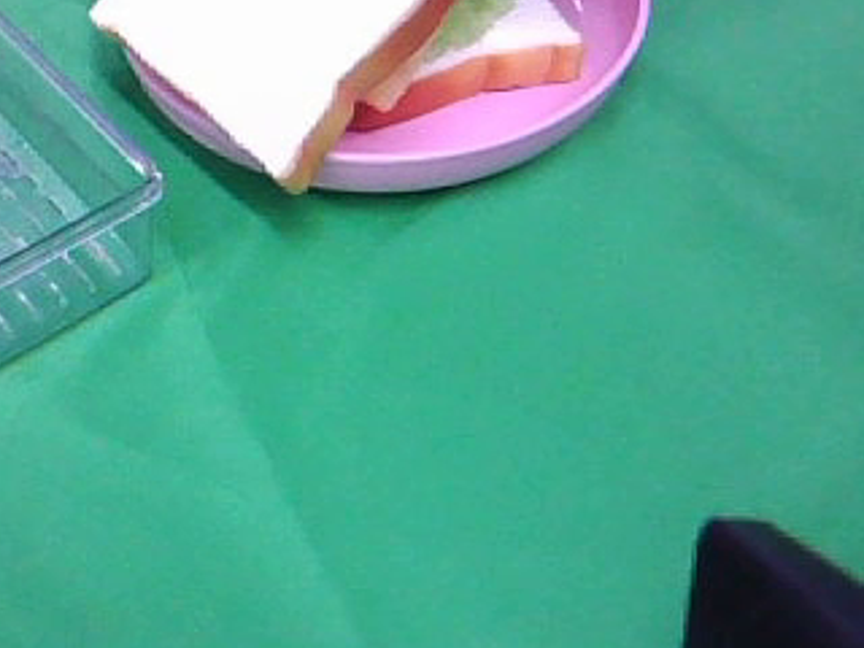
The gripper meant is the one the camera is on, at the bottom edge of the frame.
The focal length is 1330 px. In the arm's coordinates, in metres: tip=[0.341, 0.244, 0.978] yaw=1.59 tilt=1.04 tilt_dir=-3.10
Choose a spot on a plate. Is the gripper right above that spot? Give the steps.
Plate: pixel (598, 60)
Spot straight below the gripper: below the picture
Gap right in the picture ≈ 0.128 m
Gap up in the picture ≈ 0.333 m
Picture right, in the arm's axes = (cos(yaw), sin(yaw)) = (cos(1.59), sin(1.59)) = (-0.019, 1.000)
Picture up, in the arm's axes = (-sin(yaw), cos(yaw)) = (-1.000, -0.019)
Move = gap right * picture right + gap up * picture up = 0.128 * (-0.019, 1.000) + 0.333 * (-1.000, -0.019) = (-0.335, 0.122) m
Target = tip + move = (0.341, 0.244) + (-0.335, 0.122) = (0.006, 0.366) m
Length of the move = sqrt((-0.335)^2 + 0.122^2) = 0.357 m
Lined up (within 0.02 m)? 0.357 >= 0.02, so no
